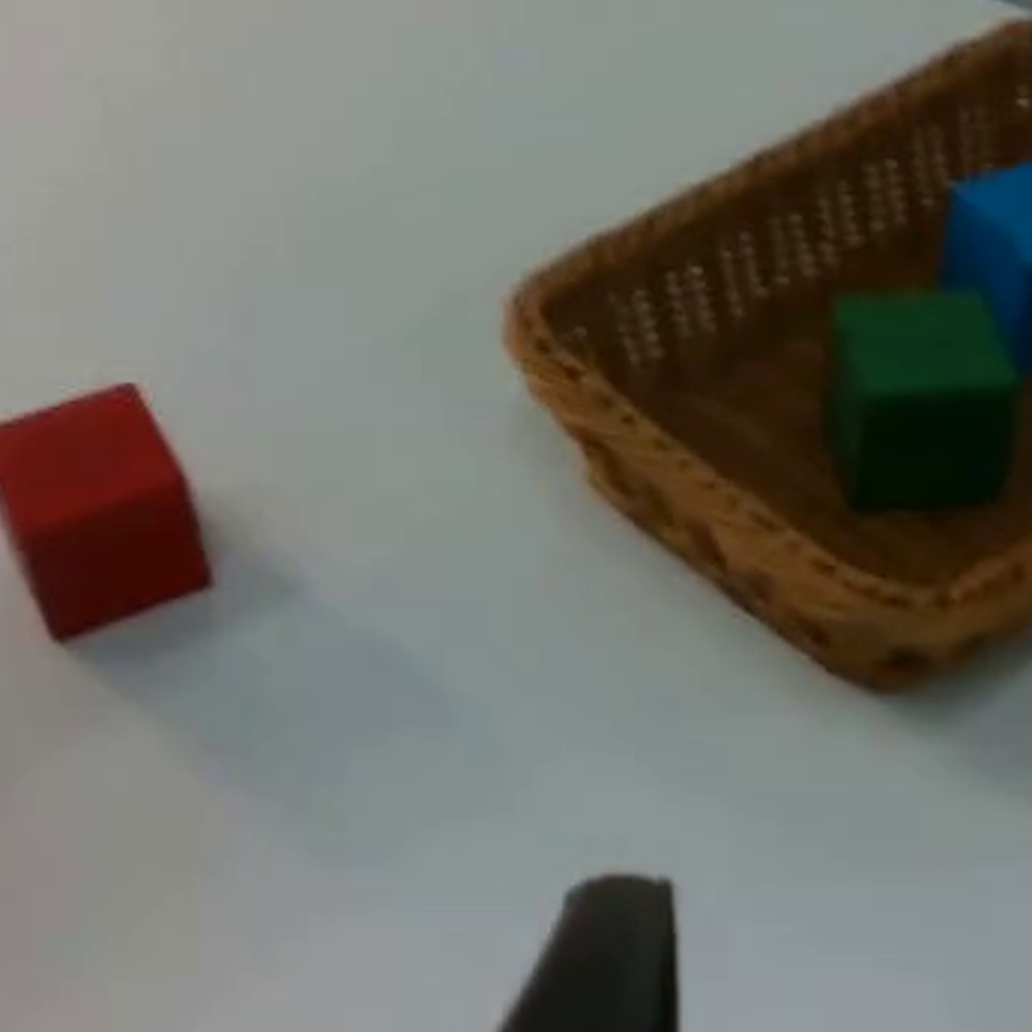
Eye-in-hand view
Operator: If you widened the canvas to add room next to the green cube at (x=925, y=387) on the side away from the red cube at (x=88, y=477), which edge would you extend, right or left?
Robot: right
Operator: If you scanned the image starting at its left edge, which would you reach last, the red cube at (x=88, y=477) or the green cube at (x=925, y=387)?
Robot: the green cube
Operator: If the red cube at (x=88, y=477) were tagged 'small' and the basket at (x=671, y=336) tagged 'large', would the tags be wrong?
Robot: no
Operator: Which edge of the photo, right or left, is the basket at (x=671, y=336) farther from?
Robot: left
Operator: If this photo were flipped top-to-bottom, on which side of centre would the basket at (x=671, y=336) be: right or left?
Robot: right
